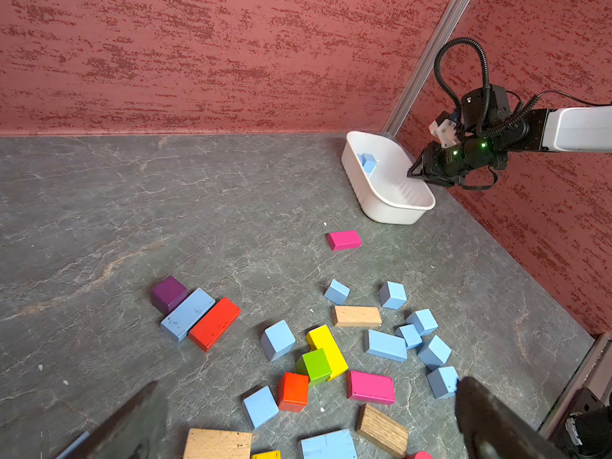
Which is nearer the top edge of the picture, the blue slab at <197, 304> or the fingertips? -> The blue slab at <197, 304>
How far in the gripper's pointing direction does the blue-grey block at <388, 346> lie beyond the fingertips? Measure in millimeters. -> 242 millimeters
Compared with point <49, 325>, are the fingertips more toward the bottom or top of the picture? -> Bottom
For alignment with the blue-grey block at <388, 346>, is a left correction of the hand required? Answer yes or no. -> No
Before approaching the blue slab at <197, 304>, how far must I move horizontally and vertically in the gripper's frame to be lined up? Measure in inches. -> Left: 5.6 inches, then down: 6.3 inches
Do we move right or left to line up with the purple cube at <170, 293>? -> Left
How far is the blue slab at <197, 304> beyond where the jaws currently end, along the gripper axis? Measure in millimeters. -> 226 millimeters
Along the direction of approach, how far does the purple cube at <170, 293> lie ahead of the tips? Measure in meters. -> 0.219 meters
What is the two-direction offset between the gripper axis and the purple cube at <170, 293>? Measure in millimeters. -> Left: 168 millimeters, then down: 138 millimeters
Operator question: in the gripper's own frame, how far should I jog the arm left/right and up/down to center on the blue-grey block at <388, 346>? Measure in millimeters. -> Right: 112 millimeters, then down: 246 millimeters
